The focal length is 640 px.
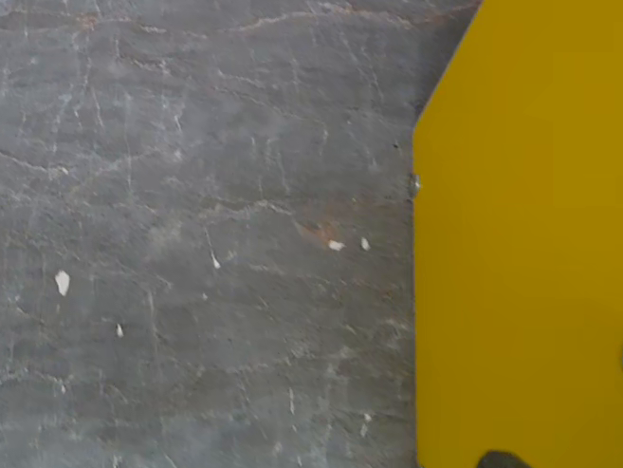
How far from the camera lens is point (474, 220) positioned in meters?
0.265

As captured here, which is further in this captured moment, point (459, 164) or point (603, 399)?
point (459, 164)

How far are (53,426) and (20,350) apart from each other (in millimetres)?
34

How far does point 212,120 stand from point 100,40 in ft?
0.278

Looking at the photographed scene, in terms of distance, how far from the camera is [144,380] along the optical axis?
0.883 feet

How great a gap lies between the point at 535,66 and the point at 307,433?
0.155 meters

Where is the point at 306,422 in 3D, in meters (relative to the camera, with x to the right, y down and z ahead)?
(-0.005, 0.070, 0.279)

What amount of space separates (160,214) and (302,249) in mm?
70

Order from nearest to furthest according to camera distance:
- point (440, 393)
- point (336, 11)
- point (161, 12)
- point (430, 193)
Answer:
point (440, 393) < point (430, 193) < point (161, 12) < point (336, 11)

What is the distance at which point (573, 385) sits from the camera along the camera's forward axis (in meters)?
0.186

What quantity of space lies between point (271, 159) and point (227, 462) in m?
0.140

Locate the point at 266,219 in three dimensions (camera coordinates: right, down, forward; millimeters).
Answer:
(-24, -8, 317)

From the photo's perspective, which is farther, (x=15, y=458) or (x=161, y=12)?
(x=161, y=12)

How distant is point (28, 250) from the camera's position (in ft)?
0.923

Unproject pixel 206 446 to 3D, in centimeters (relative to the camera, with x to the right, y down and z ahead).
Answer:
(-4.4, 7.8, 26.4)

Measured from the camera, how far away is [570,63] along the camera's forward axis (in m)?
0.209

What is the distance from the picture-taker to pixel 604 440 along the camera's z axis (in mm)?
172

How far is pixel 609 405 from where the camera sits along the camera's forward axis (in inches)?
6.75

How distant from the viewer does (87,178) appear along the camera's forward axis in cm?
30.4

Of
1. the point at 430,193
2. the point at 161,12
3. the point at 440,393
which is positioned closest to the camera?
the point at 440,393

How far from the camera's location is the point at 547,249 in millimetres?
208

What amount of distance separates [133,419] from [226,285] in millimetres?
69

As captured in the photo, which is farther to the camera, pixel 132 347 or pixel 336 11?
pixel 336 11
